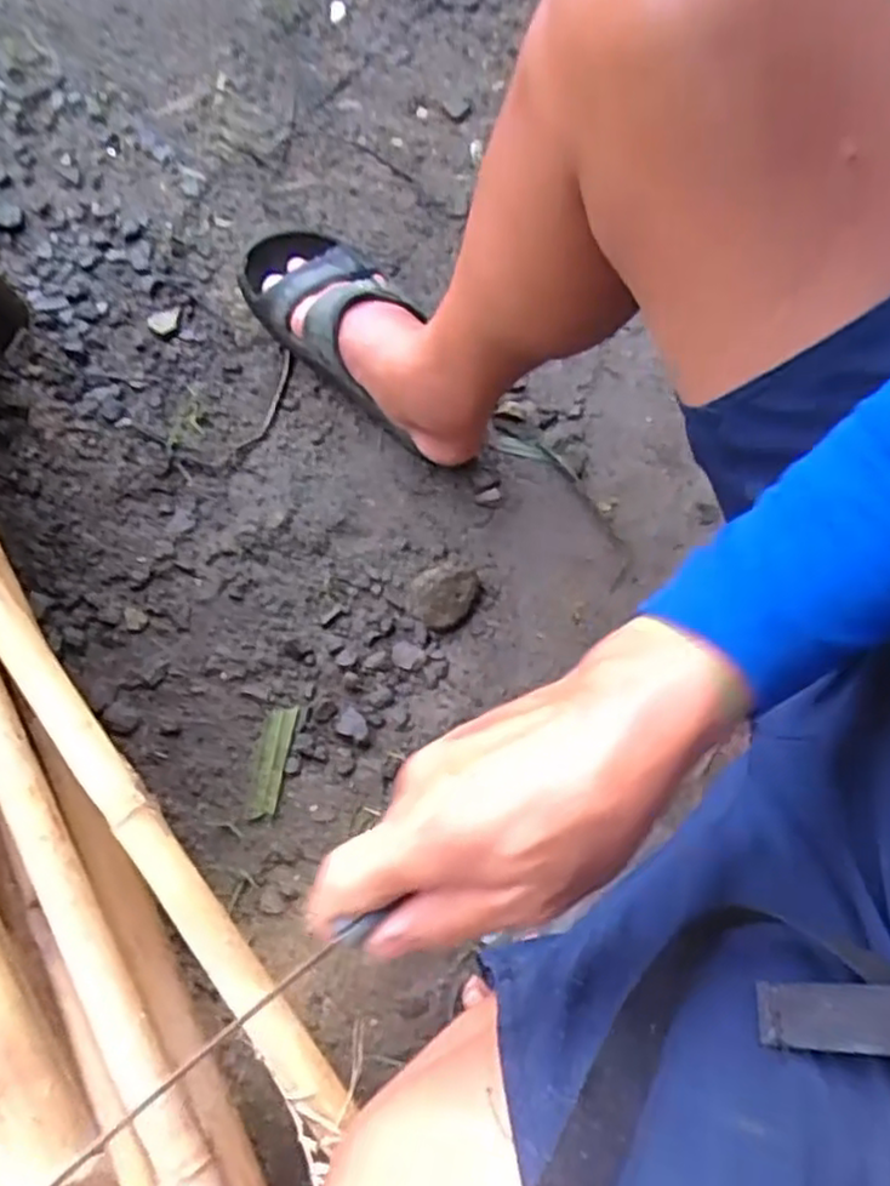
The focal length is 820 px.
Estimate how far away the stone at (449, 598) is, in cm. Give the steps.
Edge pixels: (407, 594), (482, 594)
Physical span ~ 6.7 cm
Apparent span = 482 - 407 = 75 px
Depth = focal length * physical span / apparent span = 820 * 6.7 / 75 = 73.3 cm
